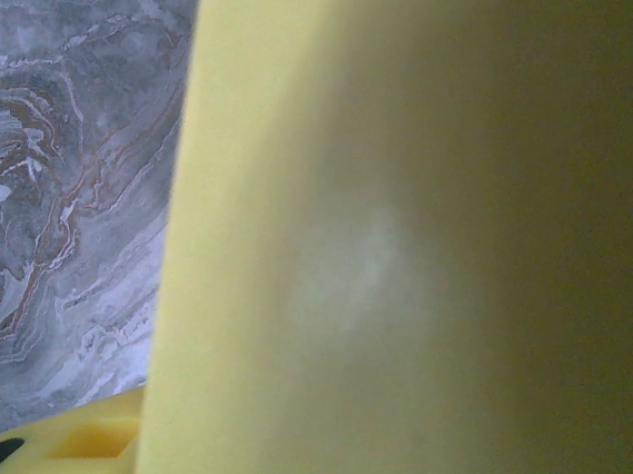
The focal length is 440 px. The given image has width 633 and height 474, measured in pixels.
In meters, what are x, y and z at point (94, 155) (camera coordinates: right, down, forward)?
(-0.087, -0.032, 0.169)

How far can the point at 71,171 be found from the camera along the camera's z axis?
0.171 metres

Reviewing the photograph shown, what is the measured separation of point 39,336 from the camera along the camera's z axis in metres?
0.183

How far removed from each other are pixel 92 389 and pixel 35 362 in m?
0.028

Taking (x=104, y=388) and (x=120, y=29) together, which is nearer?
(x=120, y=29)

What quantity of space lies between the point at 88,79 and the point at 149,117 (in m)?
0.029

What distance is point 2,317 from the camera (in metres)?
0.184

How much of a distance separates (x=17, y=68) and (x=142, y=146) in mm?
60

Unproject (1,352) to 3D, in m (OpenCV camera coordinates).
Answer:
(-0.136, 0.050, 0.187)

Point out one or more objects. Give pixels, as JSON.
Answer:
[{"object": "box", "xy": [397, 239]}]

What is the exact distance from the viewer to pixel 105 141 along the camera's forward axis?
167mm

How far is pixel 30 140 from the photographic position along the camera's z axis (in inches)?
6.75

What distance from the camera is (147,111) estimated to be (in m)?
0.164

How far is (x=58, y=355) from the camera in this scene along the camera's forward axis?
0.601 feet

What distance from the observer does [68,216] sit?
0.174 metres

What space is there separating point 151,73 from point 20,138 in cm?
6.2
